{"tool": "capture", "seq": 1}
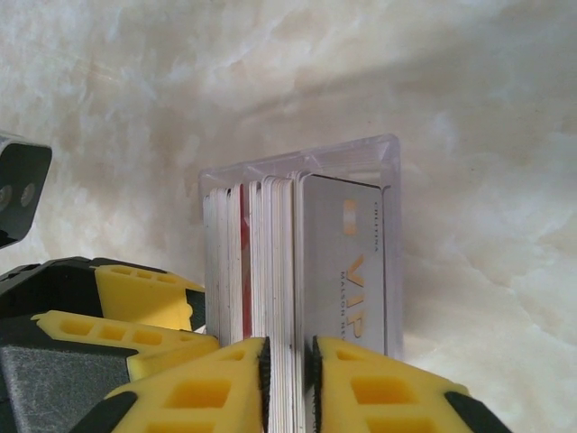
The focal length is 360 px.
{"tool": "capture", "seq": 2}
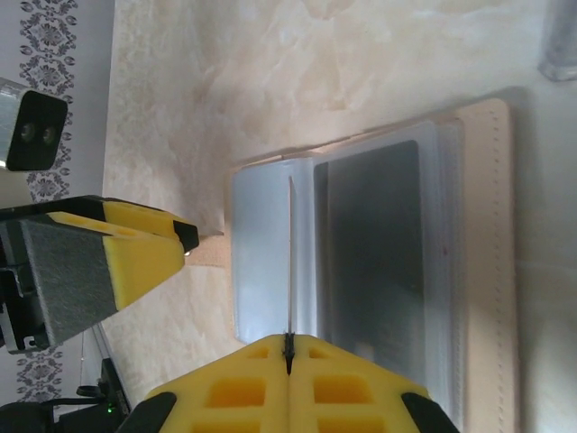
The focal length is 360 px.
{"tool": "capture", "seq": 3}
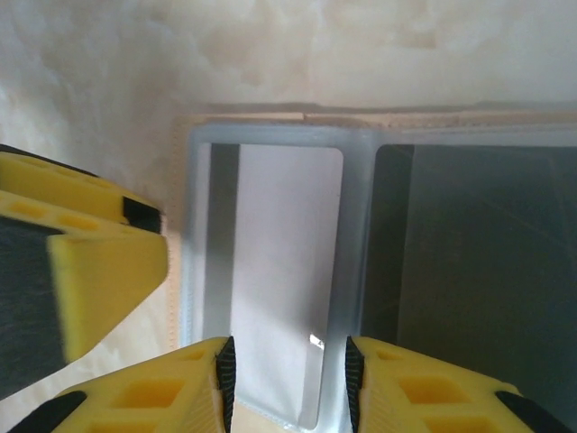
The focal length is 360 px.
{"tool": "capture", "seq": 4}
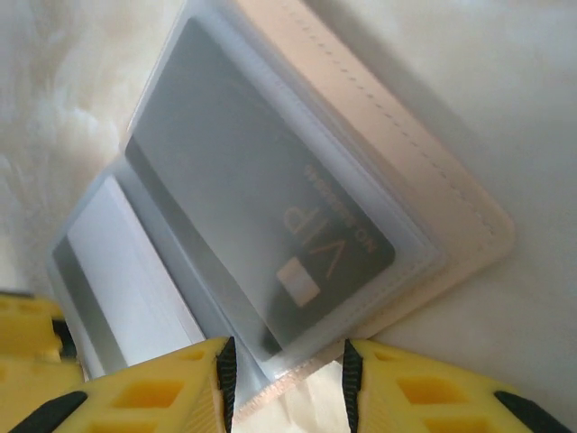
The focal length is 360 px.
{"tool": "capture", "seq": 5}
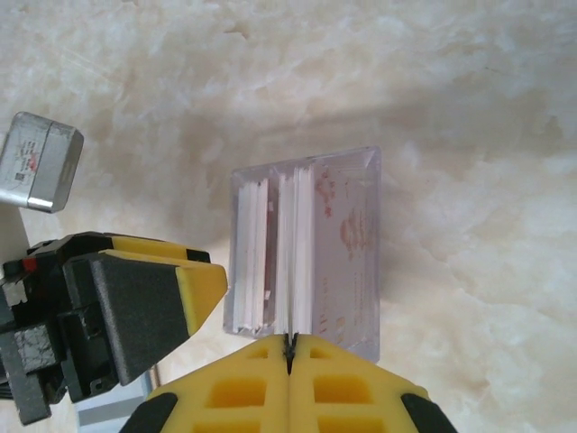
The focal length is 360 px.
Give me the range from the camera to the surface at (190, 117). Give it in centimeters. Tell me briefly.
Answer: Depth: 31.3 centimetres.
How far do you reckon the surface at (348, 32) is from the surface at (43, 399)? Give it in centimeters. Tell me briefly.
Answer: Around 27.8 centimetres, point to point.
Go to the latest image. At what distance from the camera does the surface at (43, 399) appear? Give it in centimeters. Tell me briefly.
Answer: Around 14.4 centimetres.
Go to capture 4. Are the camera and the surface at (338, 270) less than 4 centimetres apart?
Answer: Nope
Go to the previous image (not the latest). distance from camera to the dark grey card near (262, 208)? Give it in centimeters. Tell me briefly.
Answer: Around 9.8 centimetres.
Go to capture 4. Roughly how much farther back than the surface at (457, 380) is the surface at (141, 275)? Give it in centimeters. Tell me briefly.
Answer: 5.6 centimetres behind.
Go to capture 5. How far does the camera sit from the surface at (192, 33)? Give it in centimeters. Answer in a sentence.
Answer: That's 32.4 centimetres.
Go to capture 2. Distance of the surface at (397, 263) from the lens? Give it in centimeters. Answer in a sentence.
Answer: The surface at (397, 263) sits about 11.8 centimetres away.
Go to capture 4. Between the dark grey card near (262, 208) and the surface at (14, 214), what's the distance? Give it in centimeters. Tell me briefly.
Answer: Somewhere around 18.0 centimetres.
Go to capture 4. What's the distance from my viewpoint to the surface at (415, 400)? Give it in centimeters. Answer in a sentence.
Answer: It's about 7.1 centimetres away.
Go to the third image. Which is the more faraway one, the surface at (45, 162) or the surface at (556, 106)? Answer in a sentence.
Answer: The surface at (45, 162) is deeper.
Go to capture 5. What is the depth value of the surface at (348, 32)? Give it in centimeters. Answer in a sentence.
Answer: The surface at (348, 32) sits about 25.5 centimetres away.
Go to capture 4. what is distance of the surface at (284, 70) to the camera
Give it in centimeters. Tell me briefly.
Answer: About 9.1 centimetres.
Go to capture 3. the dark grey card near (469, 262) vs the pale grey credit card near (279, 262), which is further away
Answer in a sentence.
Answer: The pale grey credit card is the farther one.
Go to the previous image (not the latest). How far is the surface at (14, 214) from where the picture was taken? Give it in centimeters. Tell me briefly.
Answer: About 20.0 centimetres from the camera.
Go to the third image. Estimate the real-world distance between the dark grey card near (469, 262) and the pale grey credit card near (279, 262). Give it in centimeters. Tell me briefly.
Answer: approx 5.7 centimetres
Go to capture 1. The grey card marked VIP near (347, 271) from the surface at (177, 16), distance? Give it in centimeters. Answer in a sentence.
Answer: I get 22.4 centimetres.
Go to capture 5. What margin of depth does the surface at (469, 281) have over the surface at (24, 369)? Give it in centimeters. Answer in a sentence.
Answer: The surface at (469, 281) is farther by 6.4 centimetres.
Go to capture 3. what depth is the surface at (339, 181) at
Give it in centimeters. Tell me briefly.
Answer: Depth: 10.6 centimetres.
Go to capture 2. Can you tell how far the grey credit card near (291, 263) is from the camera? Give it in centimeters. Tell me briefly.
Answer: Roughly 16.2 centimetres.
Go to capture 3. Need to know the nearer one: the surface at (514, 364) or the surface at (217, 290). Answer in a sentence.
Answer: The surface at (514, 364) is the nearer one.
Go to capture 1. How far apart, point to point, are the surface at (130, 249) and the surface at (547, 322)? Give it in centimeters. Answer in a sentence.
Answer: That's roughly 26.0 centimetres.
